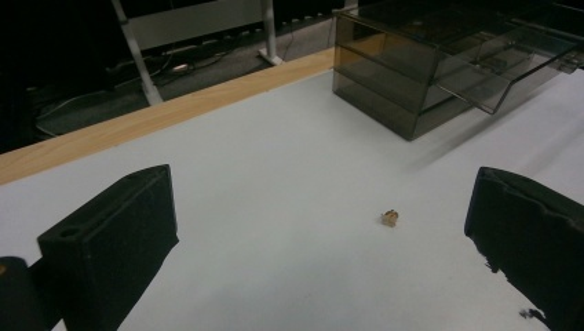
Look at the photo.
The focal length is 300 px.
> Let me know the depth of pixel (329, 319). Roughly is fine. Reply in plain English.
Roughly 202 mm from the viewpoint.
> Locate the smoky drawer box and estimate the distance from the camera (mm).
(413, 88), 294 mm
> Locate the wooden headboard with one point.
I'd need a view that shows the wooden headboard, and this one doesn't.
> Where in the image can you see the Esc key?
The camera can't see the Esc key from here.
